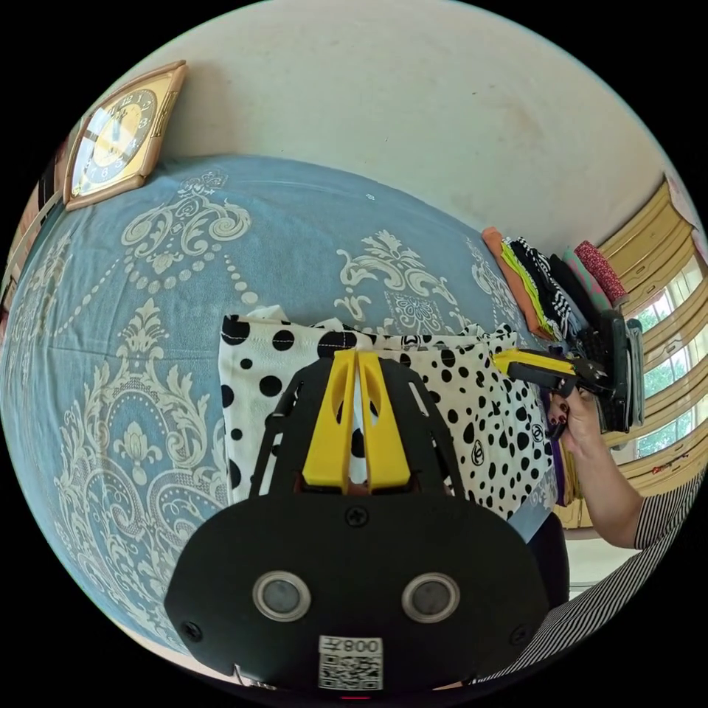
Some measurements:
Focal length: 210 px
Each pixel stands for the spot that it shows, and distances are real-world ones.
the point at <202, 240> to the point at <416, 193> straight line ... 71.6 cm
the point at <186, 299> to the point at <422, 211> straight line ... 69.1 cm
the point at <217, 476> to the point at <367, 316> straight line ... 28.6 cm
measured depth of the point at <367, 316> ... 31.2 cm
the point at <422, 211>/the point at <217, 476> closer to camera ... the point at <217, 476>
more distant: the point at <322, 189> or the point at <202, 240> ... the point at <322, 189>
